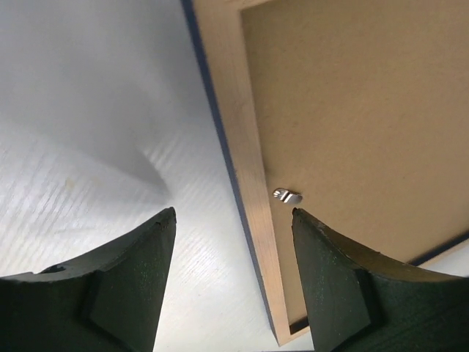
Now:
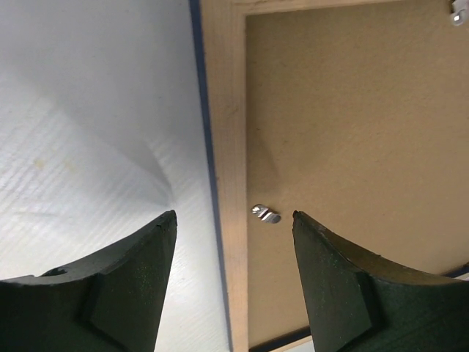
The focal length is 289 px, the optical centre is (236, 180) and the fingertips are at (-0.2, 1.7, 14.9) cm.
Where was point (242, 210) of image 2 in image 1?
[264, 196]
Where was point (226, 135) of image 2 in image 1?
[237, 128]
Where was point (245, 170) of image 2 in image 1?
[261, 158]
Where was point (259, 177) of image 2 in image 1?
[275, 162]
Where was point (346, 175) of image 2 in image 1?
[361, 145]
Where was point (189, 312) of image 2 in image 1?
[227, 300]
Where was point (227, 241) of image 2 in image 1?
[254, 227]
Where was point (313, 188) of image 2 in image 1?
[329, 163]
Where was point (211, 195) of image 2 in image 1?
[231, 186]
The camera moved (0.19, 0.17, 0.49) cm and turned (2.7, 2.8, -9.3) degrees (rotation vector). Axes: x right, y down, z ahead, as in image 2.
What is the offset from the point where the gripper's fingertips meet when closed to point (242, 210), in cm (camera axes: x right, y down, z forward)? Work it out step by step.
Match in image 1: (264, 196)
Lens distortion: small
Corrected for the turn = (264, 196) rotated by (-2.7, -2.8, 9.3) degrees = (246, 213)
Parallax in x = 246 - 242 = 4 px, too small to triangulate
Depth: about 16.5 cm
Right of the camera = (x - centre x) * depth / focal length = (242 - 236) * 16.5 / 289 = 0.3 cm
Down from the camera = (y - centre y) * depth / focal length = (210 - 180) * 16.5 / 289 = 1.7 cm
From the fingertips = (right, down, depth) - fingertips = (0.3, 1.7, 16.5) - (-0.2, 1.7, 14.9) = (0.5, 0.0, 1.6) cm
Is that point where the fingertips would close? maybe
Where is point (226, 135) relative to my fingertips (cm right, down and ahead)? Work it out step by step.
Match in image 1: (237, 128)
Lens distortion: small
Corrected for the turn = (237, 128) rotated by (-2.7, -2.8, 9.3) degrees = (230, 142)
Parallax in y = 142 - 135 = 7 px, too small to triangulate
Depth: about 13.2 cm
Right of the camera = (x - centre x) * depth / focal length = (226 - 236) * 13.2 / 289 = -0.5 cm
Down from the camera = (y - centre y) * depth / focal length = (135 - 180) * 13.2 / 289 = -2.1 cm
From the fingertips = (right, down, depth) - fingertips = (-0.5, -2.1, 13.2) - (-0.2, 1.7, 14.9) = (-0.3, -3.8, -1.7) cm
Is that point where the fingertips would close? no
